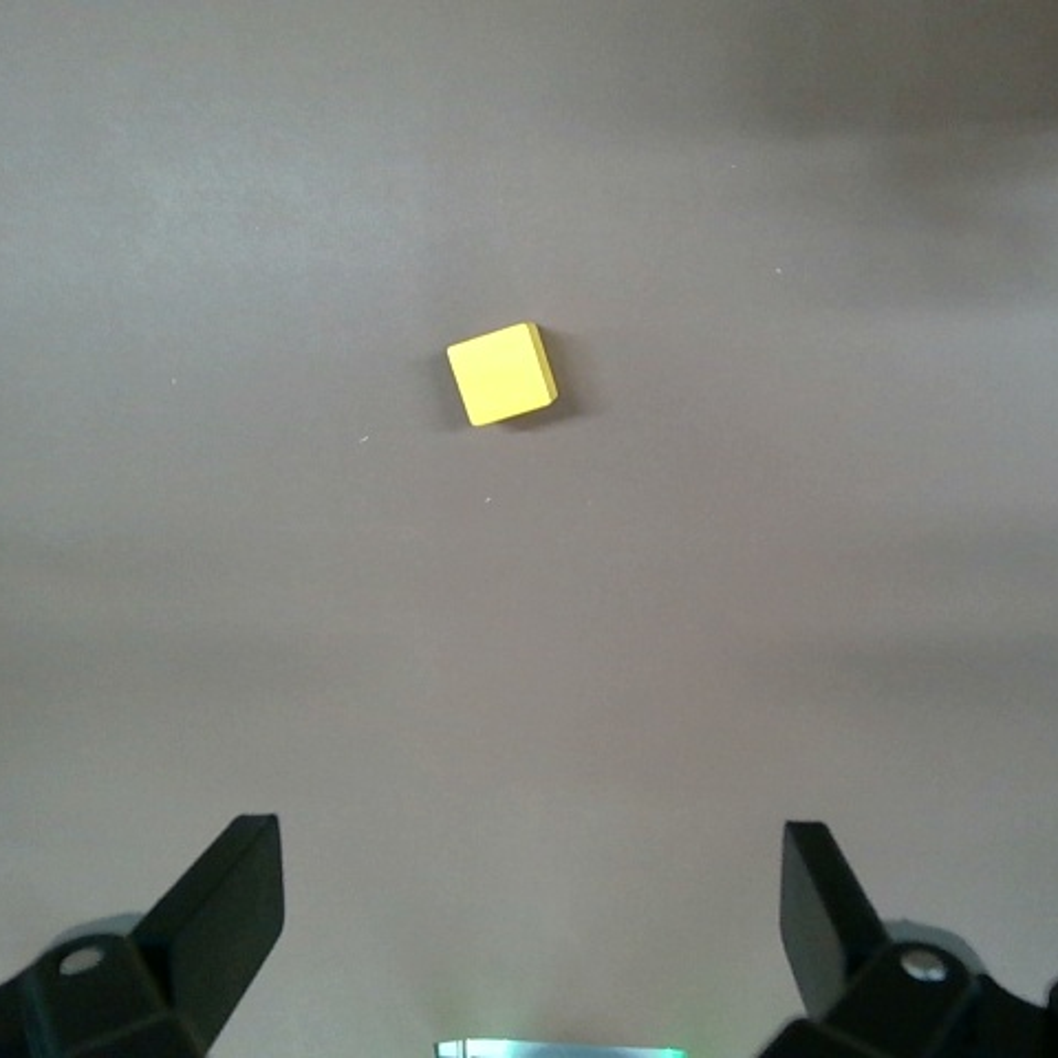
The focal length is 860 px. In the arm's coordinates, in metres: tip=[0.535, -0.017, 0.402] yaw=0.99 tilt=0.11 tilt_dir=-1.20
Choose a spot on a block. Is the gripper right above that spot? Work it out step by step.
Block: pixel (505, 380)
Where the gripper would land: (611, 498)
Error right in the image ~ -0.059 m
Error up in the image ~ 0.079 m
Image right, in the arm's axes = (cos(yaw), sin(yaw)) = (cos(0.99), sin(0.99)) = (0.549, 0.836)
Image up, in the arm's axes = (-sin(yaw), cos(yaw)) = (-0.836, 0.549)
Move = error right * image right + error up * image up = -0.059 * (0.549, 0.836) + 0.079 * (-0.836, 0.549) = (-0.098, -0.006) m
Target = tip + move = (0.535, -0.017) + (-0.098, -0.006) = (0.437, -0.023) m
Distance to move = sqrt((-0.098)**2 + (-0.006)**2) = 0.098 m
Lined up (within 0.02 m)? 0.098 >= 0.02, so no
